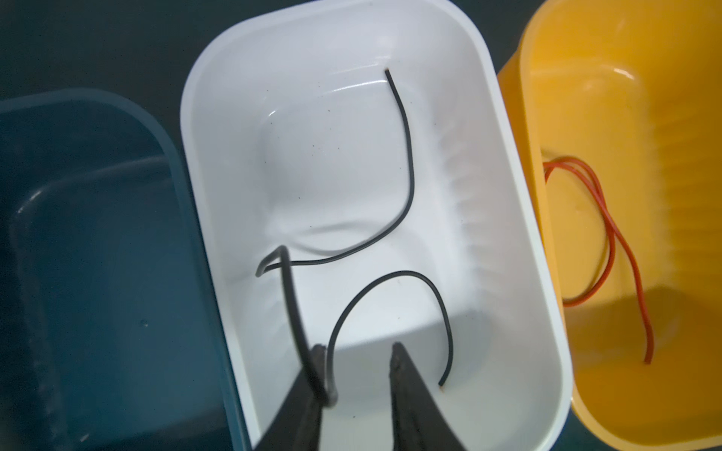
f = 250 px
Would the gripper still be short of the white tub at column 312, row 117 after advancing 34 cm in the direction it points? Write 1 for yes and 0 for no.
0

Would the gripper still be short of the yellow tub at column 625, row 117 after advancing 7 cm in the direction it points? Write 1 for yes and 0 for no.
1

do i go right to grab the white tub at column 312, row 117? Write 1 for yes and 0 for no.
0

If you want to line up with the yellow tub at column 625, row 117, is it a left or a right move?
right

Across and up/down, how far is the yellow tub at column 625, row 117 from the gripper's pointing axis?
right: 22.1 cm, then up: 6.4 cm

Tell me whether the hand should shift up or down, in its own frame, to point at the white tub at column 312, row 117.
up

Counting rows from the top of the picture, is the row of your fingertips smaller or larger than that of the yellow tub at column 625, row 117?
larger

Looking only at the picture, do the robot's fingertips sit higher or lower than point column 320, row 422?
higher

